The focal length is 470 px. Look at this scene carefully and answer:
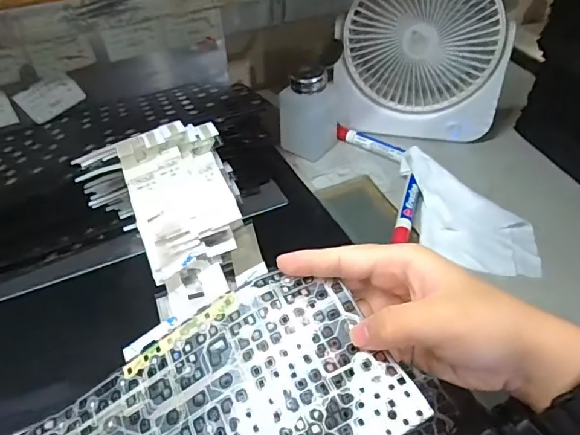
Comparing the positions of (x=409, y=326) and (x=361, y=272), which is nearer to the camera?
(x=409, y=326)

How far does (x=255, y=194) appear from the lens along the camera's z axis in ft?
1.72

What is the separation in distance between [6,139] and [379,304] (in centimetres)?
42.6

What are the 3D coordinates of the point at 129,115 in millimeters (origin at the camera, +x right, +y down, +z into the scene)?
(-162, -103, 476)

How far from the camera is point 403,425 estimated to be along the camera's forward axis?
0.791 ft

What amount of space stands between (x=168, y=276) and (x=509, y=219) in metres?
0.34

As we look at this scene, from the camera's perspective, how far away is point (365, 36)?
0.53 meters

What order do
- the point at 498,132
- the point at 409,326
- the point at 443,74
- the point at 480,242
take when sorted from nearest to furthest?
the point at 409,326 < the point at 480,242 < the point at 443,74 < the point at 498,132

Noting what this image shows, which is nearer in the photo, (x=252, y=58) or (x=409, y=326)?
(x=409, y=326)

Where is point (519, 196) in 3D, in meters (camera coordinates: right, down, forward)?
(0.241, -0.022, 0.495)

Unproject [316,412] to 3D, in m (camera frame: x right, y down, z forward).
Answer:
(0.014, 0.104, 0.251)

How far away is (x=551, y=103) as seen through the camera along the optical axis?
1.707ft

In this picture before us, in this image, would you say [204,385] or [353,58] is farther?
[353,58]

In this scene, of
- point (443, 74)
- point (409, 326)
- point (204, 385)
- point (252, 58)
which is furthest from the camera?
point (252, 58)

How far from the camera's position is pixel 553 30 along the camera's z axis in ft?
1.59

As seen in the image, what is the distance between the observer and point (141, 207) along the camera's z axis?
38.8 centimetres

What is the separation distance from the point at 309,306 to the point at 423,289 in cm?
6.8

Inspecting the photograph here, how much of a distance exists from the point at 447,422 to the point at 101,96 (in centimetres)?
46.6

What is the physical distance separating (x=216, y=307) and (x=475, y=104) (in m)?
0.40

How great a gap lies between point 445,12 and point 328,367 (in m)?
0.40

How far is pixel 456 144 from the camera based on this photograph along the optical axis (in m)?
0.57

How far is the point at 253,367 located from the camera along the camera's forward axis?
0.27 meters

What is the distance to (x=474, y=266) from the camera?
17.47 inches
